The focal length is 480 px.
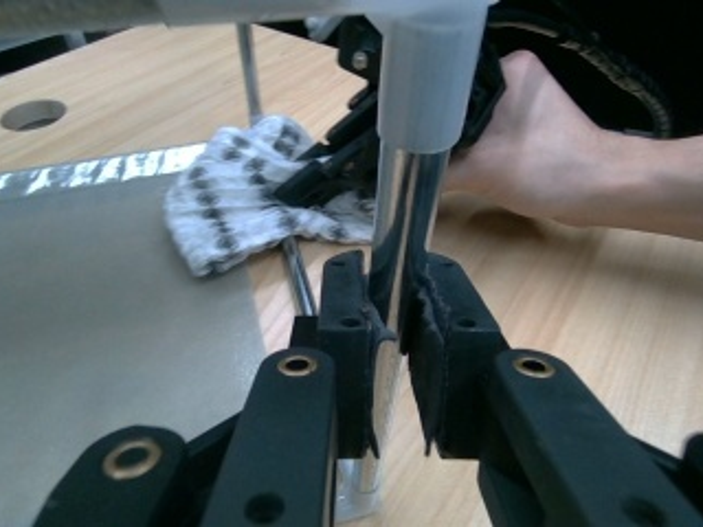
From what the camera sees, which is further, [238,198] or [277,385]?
[238,198]

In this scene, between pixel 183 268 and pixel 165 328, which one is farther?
pixel 183 268

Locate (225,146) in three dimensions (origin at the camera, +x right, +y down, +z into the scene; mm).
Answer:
(-78, -72, 290)

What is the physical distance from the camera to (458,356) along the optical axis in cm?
7.6

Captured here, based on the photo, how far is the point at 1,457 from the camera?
191mm

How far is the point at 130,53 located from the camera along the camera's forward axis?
0.460m

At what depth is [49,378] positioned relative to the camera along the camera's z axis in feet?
0.710

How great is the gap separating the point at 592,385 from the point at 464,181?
0.374 ft

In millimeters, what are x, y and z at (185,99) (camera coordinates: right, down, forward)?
(-141, -139, 400)

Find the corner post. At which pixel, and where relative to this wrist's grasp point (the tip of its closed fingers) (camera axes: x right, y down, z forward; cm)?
(403, 220), offset (0.1, -1.4, -3.1)

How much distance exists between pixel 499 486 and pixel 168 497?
47 millimetres

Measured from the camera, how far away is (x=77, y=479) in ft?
0.169

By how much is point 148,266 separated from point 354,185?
125 mm

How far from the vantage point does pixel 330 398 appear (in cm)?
6.4

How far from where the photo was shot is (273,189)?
28.1cm

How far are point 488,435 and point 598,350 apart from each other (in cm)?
19.2

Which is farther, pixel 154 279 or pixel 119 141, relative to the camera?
pixel 119 141

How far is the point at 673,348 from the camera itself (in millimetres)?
241
